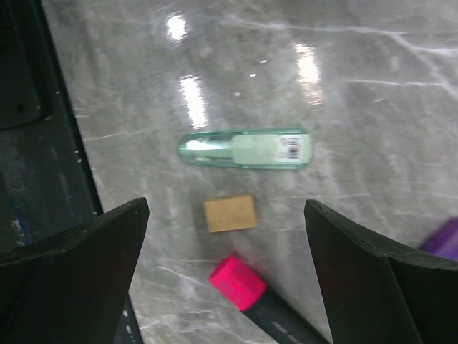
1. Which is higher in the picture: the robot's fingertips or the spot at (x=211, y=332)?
the robot's fingertips
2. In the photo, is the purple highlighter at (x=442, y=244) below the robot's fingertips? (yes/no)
yes
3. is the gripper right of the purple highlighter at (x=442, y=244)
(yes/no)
no
